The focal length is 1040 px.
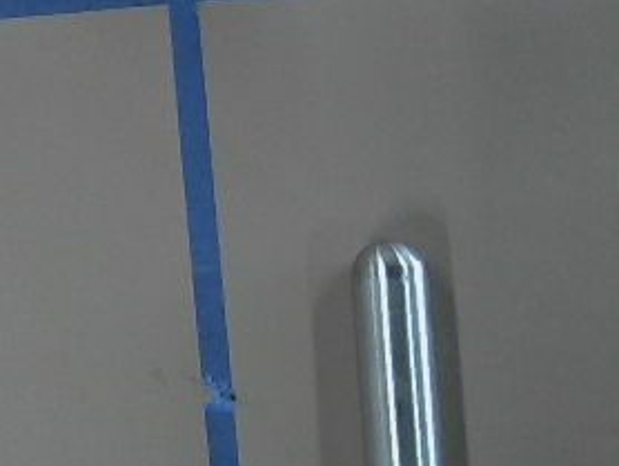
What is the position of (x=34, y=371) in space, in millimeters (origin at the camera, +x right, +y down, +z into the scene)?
(-92, 46, 338)

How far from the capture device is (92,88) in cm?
34.2

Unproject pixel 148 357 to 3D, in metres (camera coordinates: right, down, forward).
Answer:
(-0.054, 0.042, 0.343)

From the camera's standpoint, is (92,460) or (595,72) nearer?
(92,460)

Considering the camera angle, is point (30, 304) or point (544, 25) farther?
point (544, 25)

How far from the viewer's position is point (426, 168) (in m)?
0.356

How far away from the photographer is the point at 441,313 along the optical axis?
0.355 meters

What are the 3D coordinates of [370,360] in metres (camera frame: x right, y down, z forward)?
(0.020, 0.042, 0.343)

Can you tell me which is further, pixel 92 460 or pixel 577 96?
pixel 577 96

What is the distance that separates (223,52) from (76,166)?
0.062 metres

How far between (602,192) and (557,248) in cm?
2.4

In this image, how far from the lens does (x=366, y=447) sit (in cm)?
34.5

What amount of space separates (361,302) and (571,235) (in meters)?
0.075

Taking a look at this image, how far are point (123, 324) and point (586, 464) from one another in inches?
6.43

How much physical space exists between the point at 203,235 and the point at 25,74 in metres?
0.080

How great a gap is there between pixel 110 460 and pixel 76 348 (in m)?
0.039

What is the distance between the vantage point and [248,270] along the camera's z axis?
348mm

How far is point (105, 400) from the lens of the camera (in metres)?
0.341

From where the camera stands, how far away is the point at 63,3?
0.341 meters

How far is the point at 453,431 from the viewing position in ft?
1.163

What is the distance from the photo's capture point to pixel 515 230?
0.359 metres
